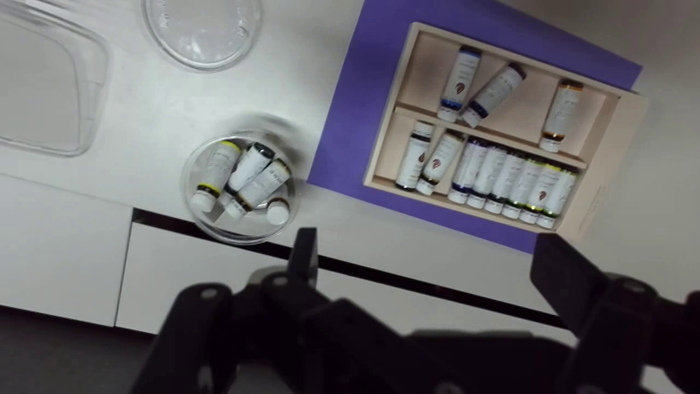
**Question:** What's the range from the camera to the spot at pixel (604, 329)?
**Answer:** about 3.5 inches

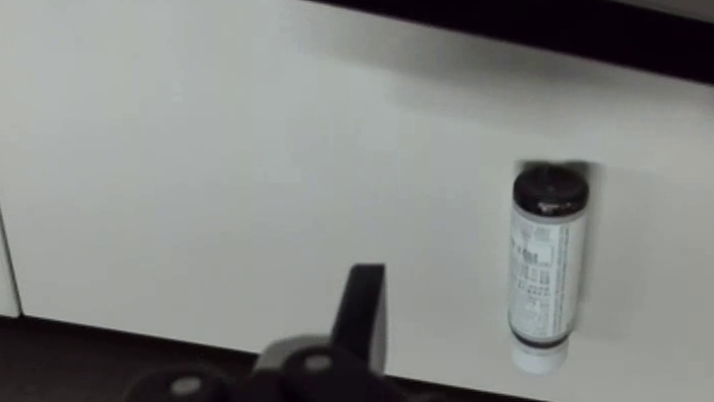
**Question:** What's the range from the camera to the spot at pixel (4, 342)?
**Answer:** about 12.9 inches

